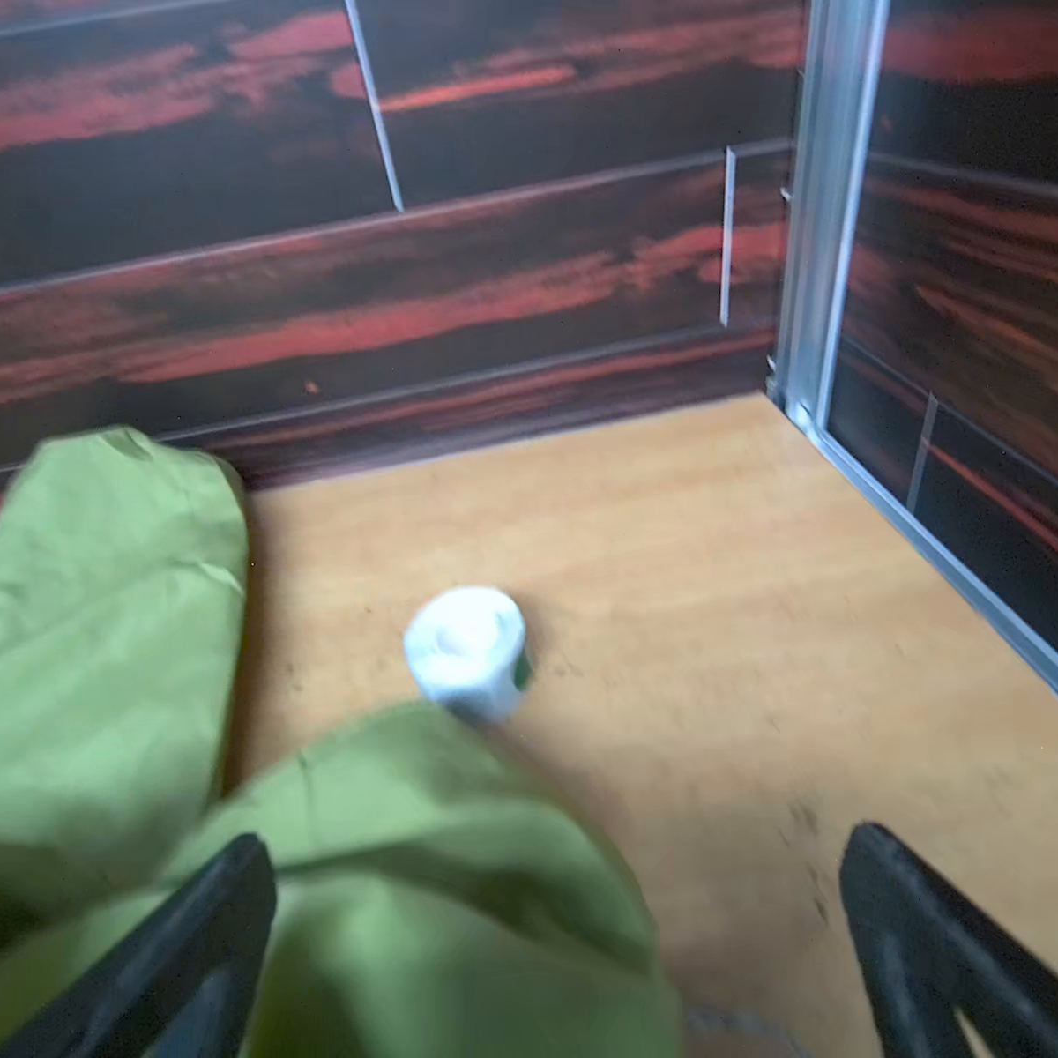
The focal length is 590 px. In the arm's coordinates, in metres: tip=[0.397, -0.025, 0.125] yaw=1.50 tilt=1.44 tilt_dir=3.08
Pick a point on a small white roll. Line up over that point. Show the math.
Small white roll: at (466, 646)
Going straight down, the gripper lands: below the image
Offset right in the image: about -0.043 m
Offset up in the image: about 0.135 m
Image right, in the arm's axes = (cos(yaw), sin(yaw)) = (cos(1.50), sin(1.50)) = (0.071, 0.997)
Image up, in the arm's axes = (-sin(yaw), cos(yaw)) = (-0.997, 0.071)
Move = offset right * image right + offset up * image up = -0.043 * (0.071, 0.997) + 0.135 * (-0.997, 0.071) = (-0.138, -0.033) m
Target = tip + move = (0.397, -0.025) + (-0.138, -0.033) = (0.259, -0.058) m
Distance to move = sqrt((-0.138)^2 + (-0.033)^2) = 0.142 m
Already lined up (within 0.02 m)? 0.142 >= 0.02, so no
